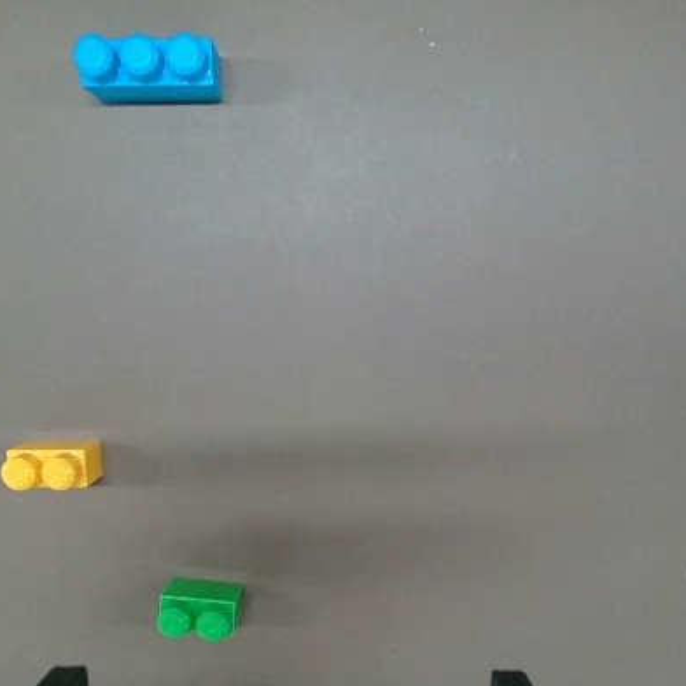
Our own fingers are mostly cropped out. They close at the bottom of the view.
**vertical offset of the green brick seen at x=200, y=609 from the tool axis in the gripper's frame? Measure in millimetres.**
down by 121

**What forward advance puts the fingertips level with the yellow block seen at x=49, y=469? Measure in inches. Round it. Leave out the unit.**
14

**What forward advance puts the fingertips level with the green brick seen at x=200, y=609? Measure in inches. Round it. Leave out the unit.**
15

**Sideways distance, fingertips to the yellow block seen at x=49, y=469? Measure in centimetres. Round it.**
left by 21

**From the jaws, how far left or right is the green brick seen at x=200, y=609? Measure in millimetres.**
left by 101

